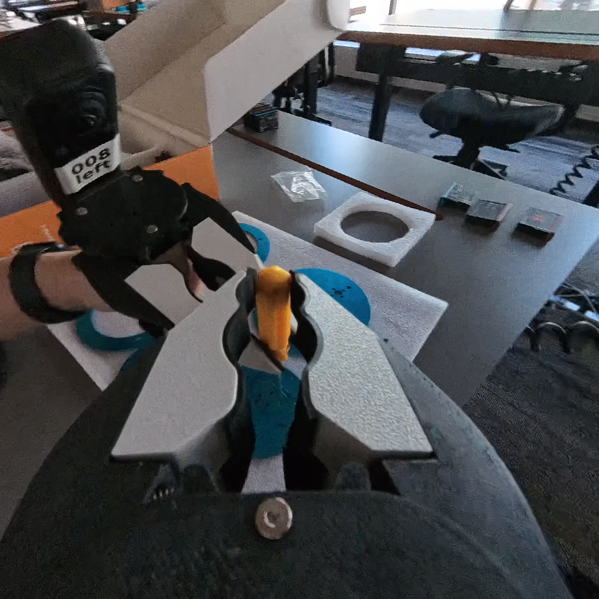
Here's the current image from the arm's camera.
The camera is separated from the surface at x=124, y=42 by 0.5 m.
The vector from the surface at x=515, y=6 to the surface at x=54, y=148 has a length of 2.1 m.
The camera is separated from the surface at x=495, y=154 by 2.2 m.
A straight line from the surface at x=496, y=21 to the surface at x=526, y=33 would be 0.3 m long.
